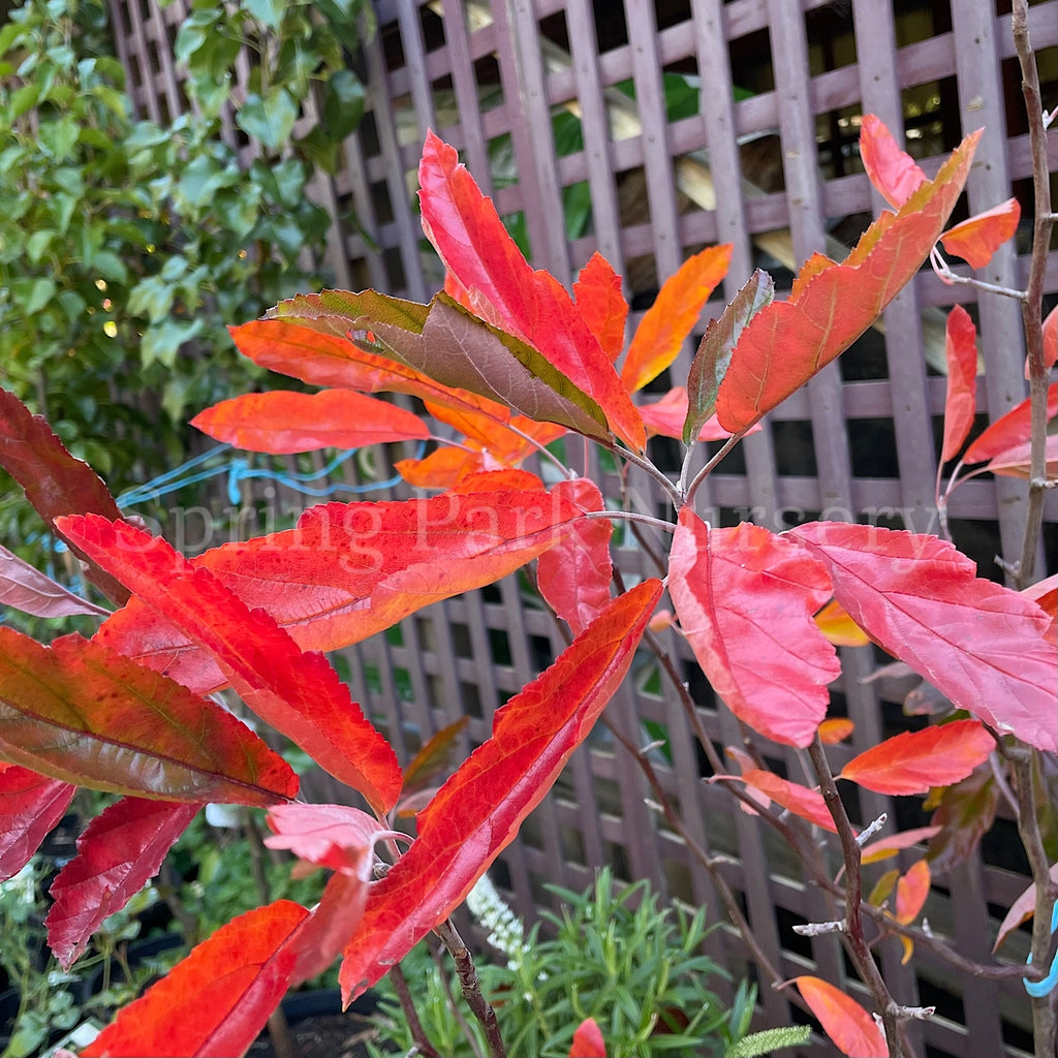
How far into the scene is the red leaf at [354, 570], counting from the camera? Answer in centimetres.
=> Roughly 28.0cm
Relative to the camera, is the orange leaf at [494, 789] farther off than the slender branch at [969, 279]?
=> No
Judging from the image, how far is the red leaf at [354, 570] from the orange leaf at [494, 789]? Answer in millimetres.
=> Roughly 60mm
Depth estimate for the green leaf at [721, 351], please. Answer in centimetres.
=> Roughly 30.8cm
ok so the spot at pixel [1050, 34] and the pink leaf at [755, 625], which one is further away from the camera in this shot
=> The spot at pixel [1050, 34]
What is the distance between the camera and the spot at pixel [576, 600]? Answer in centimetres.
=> Roughly 34.7cm
